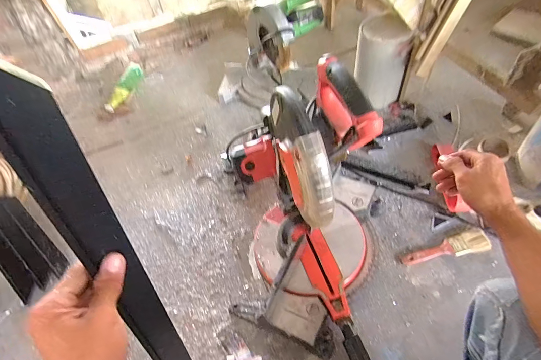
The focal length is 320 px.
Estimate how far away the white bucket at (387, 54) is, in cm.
102.6
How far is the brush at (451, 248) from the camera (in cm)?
82.1
